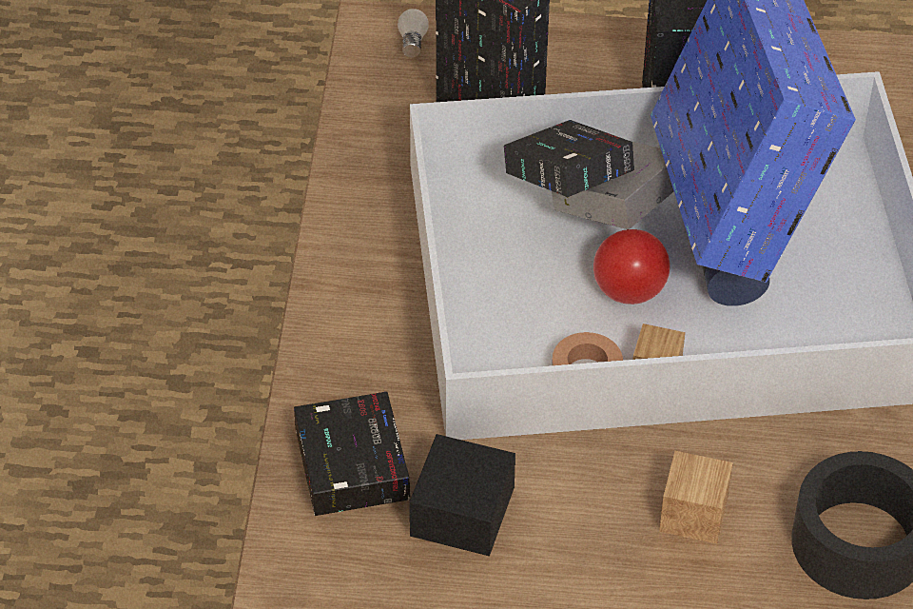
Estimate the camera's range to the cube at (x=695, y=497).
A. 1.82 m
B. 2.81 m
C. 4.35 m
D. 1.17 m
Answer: A. 1.82 m
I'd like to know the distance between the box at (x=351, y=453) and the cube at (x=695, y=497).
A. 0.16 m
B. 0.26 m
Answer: B. 0.26 m
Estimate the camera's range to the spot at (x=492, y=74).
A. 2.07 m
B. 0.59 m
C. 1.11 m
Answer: A. 2.07 m
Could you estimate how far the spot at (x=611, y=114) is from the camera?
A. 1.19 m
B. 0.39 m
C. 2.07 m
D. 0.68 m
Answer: C. 2.07 m
